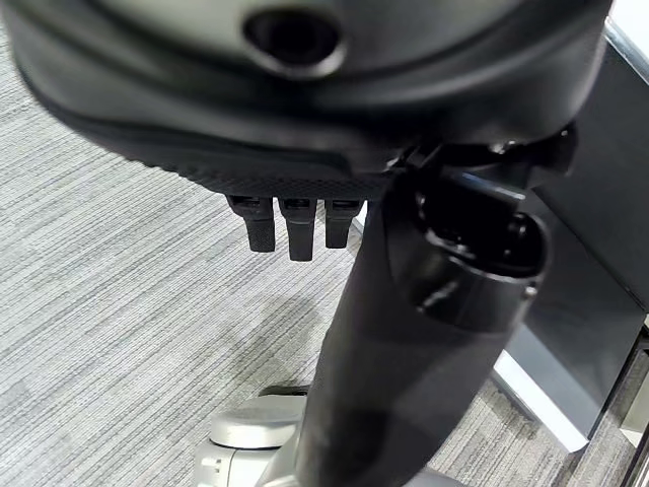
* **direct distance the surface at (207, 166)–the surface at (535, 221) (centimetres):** 6.9
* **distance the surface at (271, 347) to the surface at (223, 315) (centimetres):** 10.2
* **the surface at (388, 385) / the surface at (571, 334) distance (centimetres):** 59.6
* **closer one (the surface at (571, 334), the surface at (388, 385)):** surface at (388, 385)
